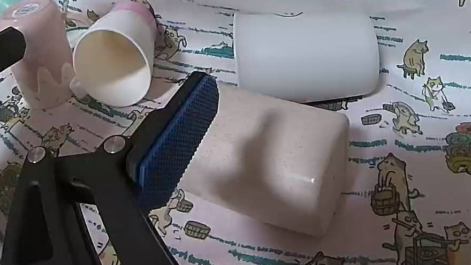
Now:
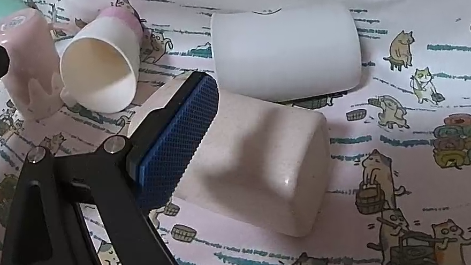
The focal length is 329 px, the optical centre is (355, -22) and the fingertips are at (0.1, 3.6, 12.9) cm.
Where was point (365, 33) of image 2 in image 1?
[381, 40]
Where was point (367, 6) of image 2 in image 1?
[386, 14]
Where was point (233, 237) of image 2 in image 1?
[248, 235]
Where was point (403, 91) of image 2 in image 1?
[415, 99]
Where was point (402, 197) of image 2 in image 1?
[416, 199]
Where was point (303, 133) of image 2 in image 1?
[328, 134]
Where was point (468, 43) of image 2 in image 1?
out of view
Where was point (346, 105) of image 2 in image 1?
[361, 110]
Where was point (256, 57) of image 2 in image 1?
[278, 58]
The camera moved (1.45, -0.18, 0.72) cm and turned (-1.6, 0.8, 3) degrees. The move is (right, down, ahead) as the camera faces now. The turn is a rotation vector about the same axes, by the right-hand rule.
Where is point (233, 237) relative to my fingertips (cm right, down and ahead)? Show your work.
In image 1: (248, 235)
Lens distortion: too large to triangulate
Depth by eye ≈ 13.8 cm
Right of the camera ≈ -7.1 cm
Down from the camera ≈ 15.2 cm
Offset = (right, down, depth) − fingertips = (-7.1, 15.2, 13.8) − (0.1, 3.6, 12.9) = (-7.2, 11.6, 0.9) cm
Between the fingers? no
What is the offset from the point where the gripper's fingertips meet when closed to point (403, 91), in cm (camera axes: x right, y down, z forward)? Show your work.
In image 1: (415, 99)
Lens distortion: too large to triangulate
Depth by eye ≈ 29.4 cm
Right of the camera ≈ 4.5 cm
Down from the camera ≈ 10.6 cm
Offset = (right, down, depth) − fingertips = (4.5, 10.6, 29.4) − (0.1, 3.6, 12.9) = (4.4, 7.0, 16.5) cm
Between the fingers? no
